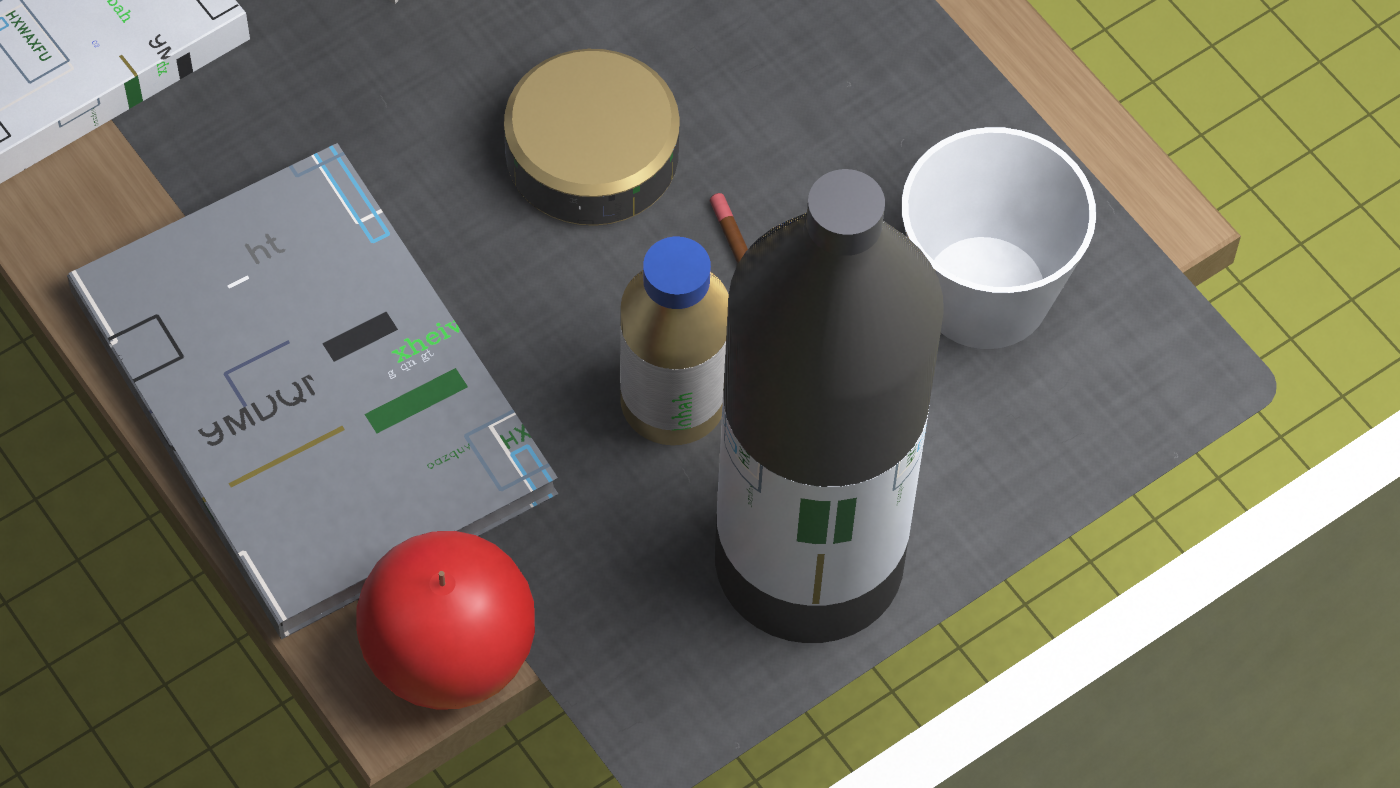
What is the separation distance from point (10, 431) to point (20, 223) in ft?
2.515

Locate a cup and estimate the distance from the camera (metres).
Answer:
[998, 229], 1.779 metres

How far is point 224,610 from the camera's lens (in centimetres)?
246.5

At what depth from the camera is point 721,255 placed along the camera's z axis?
1.781m

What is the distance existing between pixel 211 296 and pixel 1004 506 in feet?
1.272

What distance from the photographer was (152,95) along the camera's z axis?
181.8cm

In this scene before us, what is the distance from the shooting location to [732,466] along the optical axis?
158.2 centimetres

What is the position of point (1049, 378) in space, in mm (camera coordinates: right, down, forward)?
(166, -7, 1752)

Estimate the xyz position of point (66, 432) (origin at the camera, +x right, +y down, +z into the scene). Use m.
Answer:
(-0.435, 0.026, 2.528)

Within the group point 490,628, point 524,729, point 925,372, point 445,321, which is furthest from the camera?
point 524,729

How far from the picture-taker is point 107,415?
5.687 ft

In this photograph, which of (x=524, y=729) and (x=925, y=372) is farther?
(x=524, y=729)

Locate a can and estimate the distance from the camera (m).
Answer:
(591,136), 1.771 m

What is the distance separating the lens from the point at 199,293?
1745 mm

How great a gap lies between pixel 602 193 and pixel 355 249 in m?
0.121

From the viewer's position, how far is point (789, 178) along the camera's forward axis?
180.3 cm

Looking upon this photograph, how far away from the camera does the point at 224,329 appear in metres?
1.736

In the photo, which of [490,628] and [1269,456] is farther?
[1269,456]

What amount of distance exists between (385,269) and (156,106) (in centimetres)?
15.7
